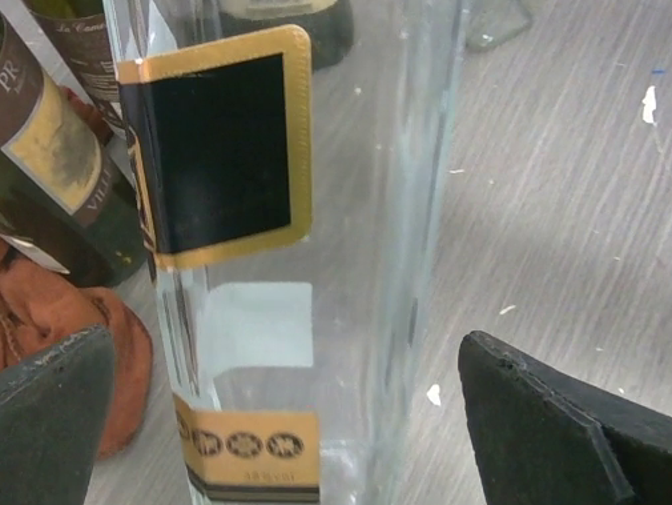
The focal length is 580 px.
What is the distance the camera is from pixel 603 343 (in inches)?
12.66

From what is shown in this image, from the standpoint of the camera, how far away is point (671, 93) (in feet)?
1.263

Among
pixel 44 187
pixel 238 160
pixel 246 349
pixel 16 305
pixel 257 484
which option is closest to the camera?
pixel 238 160

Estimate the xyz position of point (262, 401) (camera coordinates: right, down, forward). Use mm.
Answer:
(-17, 35, 133)

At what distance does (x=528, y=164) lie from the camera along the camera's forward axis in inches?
14.66

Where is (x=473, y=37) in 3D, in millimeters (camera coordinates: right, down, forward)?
(95, -150, 415)

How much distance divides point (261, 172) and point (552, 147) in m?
0.313

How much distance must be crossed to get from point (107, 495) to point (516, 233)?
11.06 inches

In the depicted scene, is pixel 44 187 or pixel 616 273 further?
pixel 616 273

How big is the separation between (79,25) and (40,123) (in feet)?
0.147

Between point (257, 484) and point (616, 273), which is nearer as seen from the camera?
point (257, 484)

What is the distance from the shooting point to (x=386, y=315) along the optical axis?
128 mm

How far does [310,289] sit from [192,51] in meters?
0.051

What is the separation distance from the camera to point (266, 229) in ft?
0.366

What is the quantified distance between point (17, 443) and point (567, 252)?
31.6cm

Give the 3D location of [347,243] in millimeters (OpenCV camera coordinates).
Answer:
(2, -2, 116)

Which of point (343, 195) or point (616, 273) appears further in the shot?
point (616, 273)

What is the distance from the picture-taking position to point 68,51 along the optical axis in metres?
0.257

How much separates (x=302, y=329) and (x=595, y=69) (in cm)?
35.5

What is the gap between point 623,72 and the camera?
0.396 m

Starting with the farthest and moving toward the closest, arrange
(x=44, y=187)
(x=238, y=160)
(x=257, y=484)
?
(x=44, y=187)
(x=257, y=484)
(x=238, y=160)

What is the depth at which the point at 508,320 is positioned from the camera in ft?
1.086

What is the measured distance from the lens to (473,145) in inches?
15.03
